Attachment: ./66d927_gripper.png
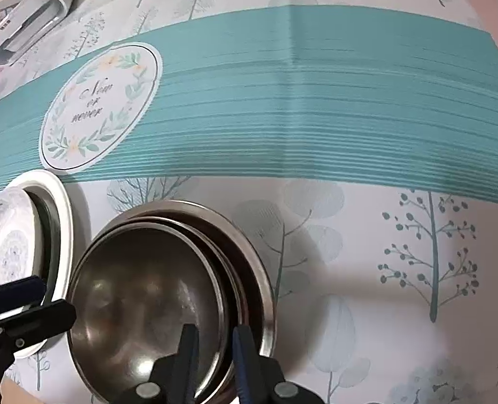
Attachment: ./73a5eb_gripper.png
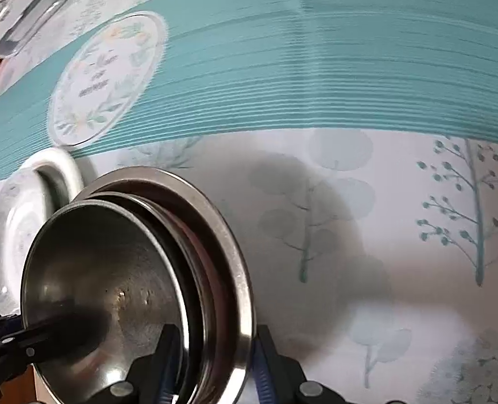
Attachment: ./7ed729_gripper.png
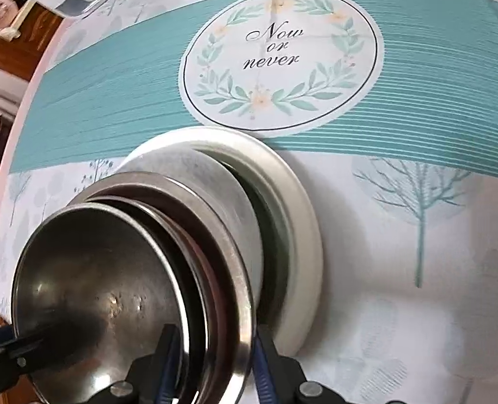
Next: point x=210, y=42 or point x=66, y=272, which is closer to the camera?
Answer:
point x=66, y=272
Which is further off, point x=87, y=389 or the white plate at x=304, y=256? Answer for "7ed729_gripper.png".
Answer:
the white plate at x=304, y=256
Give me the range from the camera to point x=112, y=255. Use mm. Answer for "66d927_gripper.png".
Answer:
164 mm
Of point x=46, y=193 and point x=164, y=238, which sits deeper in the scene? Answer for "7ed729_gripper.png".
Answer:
point x=46, y=193
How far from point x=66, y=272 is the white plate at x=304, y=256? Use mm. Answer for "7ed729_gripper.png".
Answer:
141 mm
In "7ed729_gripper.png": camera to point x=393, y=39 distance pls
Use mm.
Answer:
214 mm
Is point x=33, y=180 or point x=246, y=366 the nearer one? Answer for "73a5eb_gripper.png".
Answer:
point x=246, y=366
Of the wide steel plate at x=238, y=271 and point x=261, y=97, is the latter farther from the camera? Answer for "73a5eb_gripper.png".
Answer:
yes
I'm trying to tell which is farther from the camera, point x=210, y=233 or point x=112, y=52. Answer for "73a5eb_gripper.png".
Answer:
point x=112, y=52
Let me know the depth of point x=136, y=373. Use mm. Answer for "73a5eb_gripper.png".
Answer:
76 mm
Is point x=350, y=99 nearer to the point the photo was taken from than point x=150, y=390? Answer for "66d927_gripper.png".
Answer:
no
